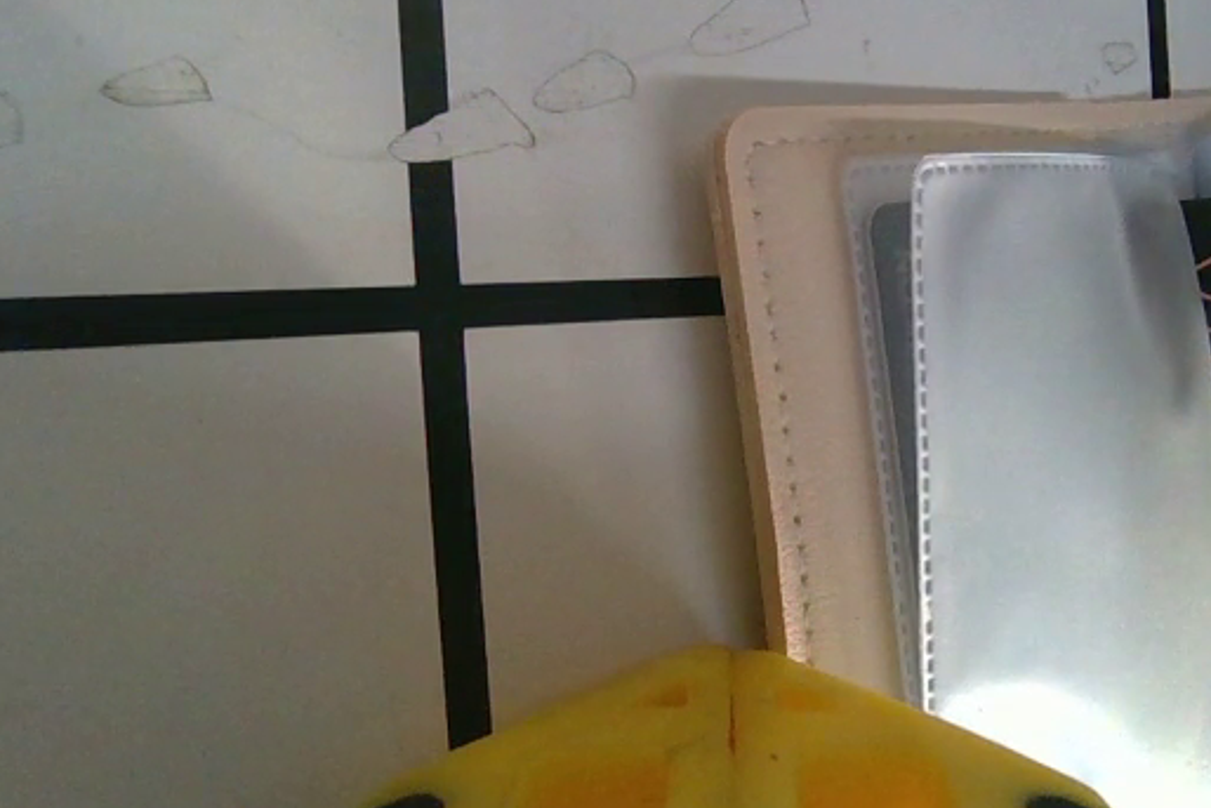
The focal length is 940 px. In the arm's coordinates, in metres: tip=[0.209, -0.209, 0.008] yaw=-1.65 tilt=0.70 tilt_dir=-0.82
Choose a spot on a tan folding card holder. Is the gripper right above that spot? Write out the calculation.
Tan folding card holder: at (776, 177)
Spot straight below the gripper: (714, 694)
Error right in the image: about 0.006 m
Error up in the image: about 0.053 m
Image right, in the arm's axes = (cos(yaw), sin(yaw)) = (cos(-1.65), sin(-1.65)) = (-0.079, -0.997)
Image up, in the arm's axes = (-sin(yaw), cos(yaw)) = (0.997, -0.079)
Move = error right * image right + error up * image up = 0.006 * (-0.079, -0.997) + 0.053 * (0.997, -0.079) = (0.052, -0.010) m
New position = tip + move = (0.209, -0.209) + (0.052, -0.010) = (0.261, -0.219) m
Distance to move = sqrt(0.052^2 + (-0.010)^2) = 0.053 m
Lined up (within 0.02 m)? 0.053 >= 0.02, so no
